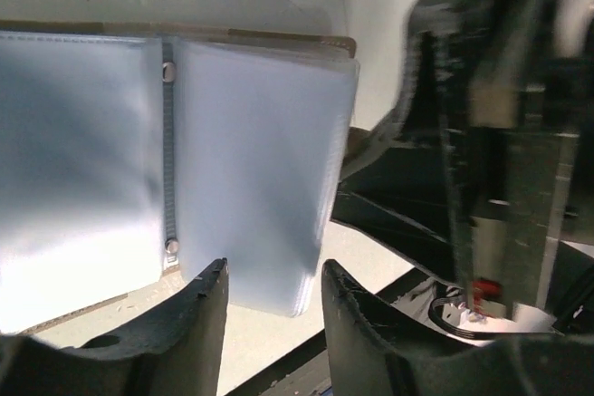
Question: Would the gripper still be short of the card holder at <133, 149> after advancing 0.043 meters in the direction it points?
Answer: no

Question: How much do the fingers need to go left or right to get in line with the card holder at <133, 149>? Report lengths in m.
Answer: left 0.049 meters

